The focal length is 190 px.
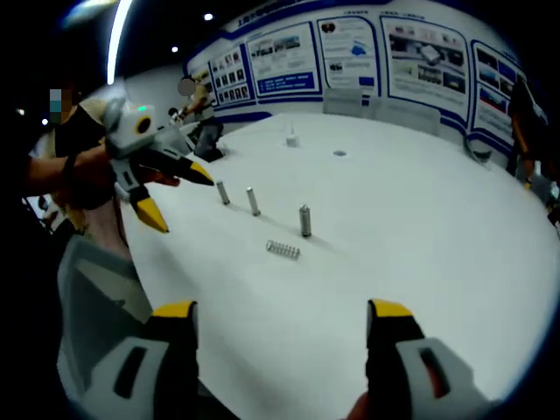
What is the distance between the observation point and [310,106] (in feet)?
6.992

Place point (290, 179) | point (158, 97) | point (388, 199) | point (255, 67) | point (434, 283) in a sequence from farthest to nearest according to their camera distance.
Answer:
point (158, 97)
point (255, 67)
point (290, 179)
point (388, 199)
point (434, 283)

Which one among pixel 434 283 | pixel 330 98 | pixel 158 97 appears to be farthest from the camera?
pixel 158 97

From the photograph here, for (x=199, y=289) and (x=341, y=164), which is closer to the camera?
(x=199, y=289)

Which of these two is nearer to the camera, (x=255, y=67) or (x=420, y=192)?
(x=420, y=192)

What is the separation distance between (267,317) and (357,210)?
0.790 feet

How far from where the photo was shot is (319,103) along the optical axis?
2.026m

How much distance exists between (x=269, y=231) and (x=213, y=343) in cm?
20.3

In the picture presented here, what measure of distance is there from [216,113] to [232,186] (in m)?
3.823

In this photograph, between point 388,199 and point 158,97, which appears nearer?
point 388,199

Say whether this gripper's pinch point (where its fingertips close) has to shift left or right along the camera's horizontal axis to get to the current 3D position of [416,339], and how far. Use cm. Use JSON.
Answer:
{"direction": "right", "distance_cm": 5.8}

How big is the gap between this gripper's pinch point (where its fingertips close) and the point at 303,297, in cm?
10.4

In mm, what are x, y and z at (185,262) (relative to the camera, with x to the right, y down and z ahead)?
(-172, 80, 287)

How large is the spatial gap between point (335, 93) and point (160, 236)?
6.845ft

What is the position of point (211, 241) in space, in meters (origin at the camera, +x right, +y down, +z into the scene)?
(-0.131, 0.046, 0.316)

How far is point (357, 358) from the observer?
14.6 centimetres

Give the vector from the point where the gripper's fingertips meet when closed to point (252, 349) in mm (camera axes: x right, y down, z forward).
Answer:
(-40, 93, 47)

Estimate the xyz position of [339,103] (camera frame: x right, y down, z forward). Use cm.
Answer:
(61.4, -122.0, 164.5)

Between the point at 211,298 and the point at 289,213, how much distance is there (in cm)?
20.2

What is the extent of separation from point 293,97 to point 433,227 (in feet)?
8.406

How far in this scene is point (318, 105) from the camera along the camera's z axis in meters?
2.055

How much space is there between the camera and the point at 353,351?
6.04 inches

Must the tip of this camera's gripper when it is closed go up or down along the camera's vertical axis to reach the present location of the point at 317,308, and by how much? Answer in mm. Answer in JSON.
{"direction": "down", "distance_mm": 51}

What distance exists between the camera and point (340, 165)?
0.460m

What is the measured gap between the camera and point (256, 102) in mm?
2600

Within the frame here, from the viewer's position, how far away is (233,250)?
0.294m

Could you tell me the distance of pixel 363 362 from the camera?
0.140 meters
